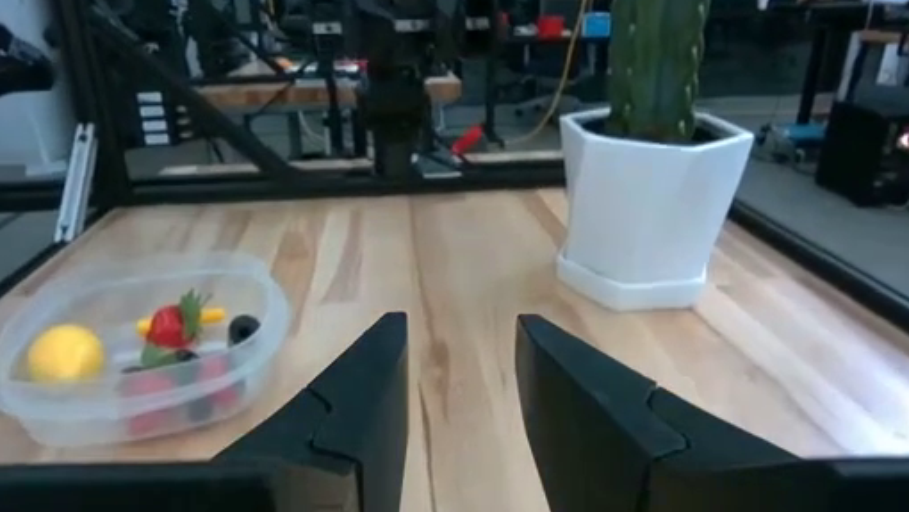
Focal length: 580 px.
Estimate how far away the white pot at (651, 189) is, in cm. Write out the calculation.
Real size ≈ 11.5 cm
Edges: (570, 208), (725, 212)
Size in pixels = √((725 - 570)² + (212 - 208)²) = 155 px
Distance = focal length · real size / size in pixels = 580 · 11.5 / 155 = 43.0 cm
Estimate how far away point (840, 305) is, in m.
0.466
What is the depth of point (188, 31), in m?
2.130
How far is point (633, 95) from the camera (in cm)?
44.1
